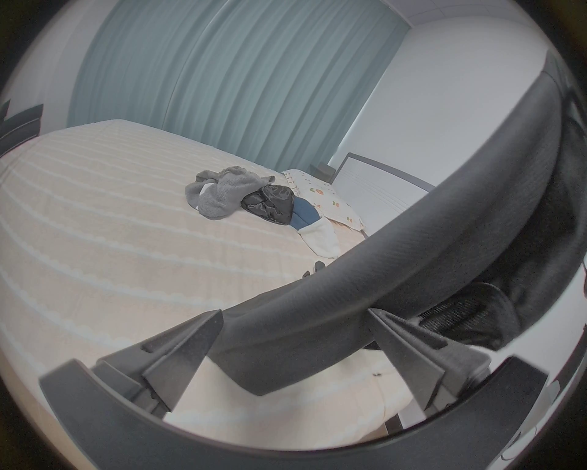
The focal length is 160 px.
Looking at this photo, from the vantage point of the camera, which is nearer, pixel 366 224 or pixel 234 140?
pixel 366 224

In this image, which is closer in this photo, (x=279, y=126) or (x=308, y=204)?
(x=308, y=204)

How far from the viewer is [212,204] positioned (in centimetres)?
36.4

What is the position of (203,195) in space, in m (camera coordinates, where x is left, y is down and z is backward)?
(0.226, -0.099, -0.366)

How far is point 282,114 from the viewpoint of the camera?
1.256m

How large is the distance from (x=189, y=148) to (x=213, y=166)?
30.4 centimetres

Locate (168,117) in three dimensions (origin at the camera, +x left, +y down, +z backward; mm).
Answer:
(1149, -1085, -1011)

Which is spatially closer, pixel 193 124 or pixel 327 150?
pixel 193 124

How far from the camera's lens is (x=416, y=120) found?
2.360 feet

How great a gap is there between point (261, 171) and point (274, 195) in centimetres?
61.6

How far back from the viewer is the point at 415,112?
0.729m

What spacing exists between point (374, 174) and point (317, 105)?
94.3 centimetres

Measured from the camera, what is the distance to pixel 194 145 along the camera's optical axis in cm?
85.9

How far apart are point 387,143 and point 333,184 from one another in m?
0.571

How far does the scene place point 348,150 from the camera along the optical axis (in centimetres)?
135.8

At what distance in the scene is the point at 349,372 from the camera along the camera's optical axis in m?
0.208

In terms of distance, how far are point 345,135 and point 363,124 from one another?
0.261m

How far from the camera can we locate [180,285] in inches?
8.16

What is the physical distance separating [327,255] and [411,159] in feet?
2.642

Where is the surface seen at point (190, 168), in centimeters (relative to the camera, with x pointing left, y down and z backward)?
(41.0, -26.4, -54.0)

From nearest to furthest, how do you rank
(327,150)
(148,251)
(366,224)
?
1. (148,251)
2. (366,224)
3. (327,150)

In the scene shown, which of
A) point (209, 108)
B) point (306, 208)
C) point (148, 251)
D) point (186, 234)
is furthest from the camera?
point (209, 108)

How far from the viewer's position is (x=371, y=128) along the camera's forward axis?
1.129 meters
